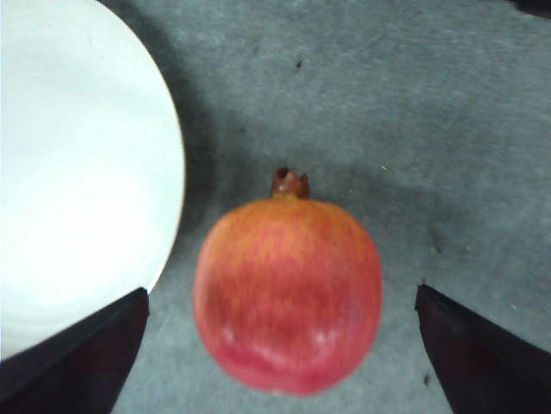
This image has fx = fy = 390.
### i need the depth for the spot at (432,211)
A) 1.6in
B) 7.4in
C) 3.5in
B)

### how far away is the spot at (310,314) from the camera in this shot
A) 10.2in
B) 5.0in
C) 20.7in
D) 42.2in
B)

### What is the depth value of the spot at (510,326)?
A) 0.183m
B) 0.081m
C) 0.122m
A)

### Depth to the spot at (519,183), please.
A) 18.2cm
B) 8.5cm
A)

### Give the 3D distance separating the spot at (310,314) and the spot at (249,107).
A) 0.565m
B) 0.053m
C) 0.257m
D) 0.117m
D)

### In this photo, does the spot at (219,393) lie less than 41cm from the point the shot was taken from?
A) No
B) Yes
B)

